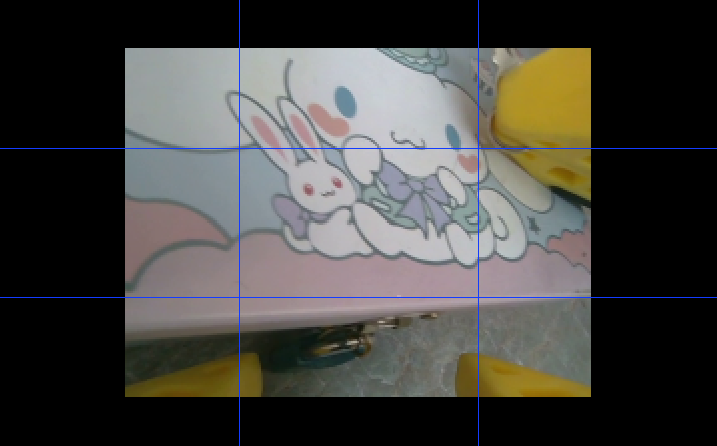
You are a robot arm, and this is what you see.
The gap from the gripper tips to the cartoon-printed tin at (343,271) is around 48 mm.
